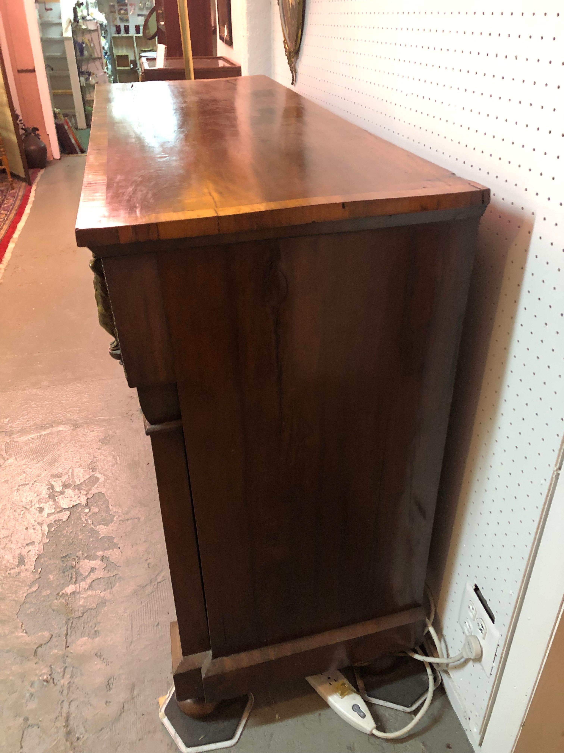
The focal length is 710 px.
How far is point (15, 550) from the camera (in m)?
1.507
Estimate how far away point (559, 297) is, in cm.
81.7
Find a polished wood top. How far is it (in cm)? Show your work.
Pixel: (241, 163)
Edge pixels: (88, 157), (488, 190)
Size in pixels = sqrt((488 - 88)^2 + (190 - 157)^2) = 401 px
Real size: about 53.9 cm
Distance = focal length * real size / size in pixels = 710 * 53.9 / 401 = 95.4 cm
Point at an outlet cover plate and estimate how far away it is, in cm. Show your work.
Pixel: (479, 627)
Edge pixels: (466, 583), (491, 673)
Size in pixels = sqrt((491 - 466)^2 + (673 - 583)^2) = 93 px
Real size: about 13.7 cm
Distance = focal length * real size / size in pixels = 710 * 13.7 / 93 = 104.6 cm
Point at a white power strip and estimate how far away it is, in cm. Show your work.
Pixel: (344, 699)
Edge pixels: (312, 675), (374, 730)
Size in pixels = sqrt((374 - 312)^2 + (730 - 675)^2) = 83 px
Real size: about 13.7 cm
Distance = focal length * real size / size in pixels = 710 * 13.7 / 83 = 117.2 cm
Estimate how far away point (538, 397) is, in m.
0.869
